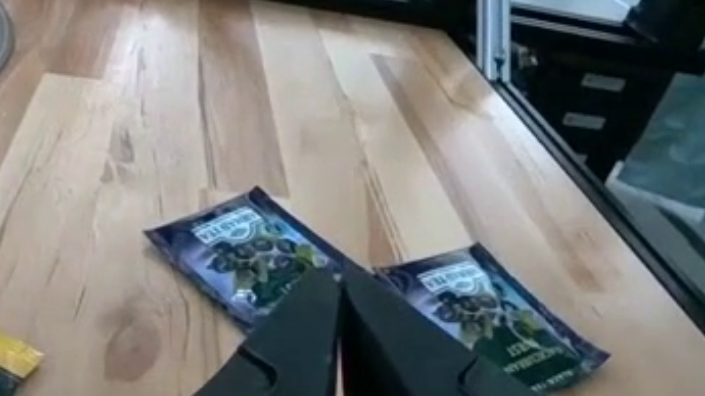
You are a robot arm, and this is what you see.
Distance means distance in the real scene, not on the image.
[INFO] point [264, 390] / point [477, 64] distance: 0.494 m.
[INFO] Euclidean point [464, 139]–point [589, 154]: 0.360 m.
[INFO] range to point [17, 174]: 0.281 m.
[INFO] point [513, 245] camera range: 0.335 m.
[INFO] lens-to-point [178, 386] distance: 0.210 m.
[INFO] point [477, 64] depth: 0.531 m.
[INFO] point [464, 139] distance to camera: 0.425 m.
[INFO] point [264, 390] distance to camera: 0.064 m.
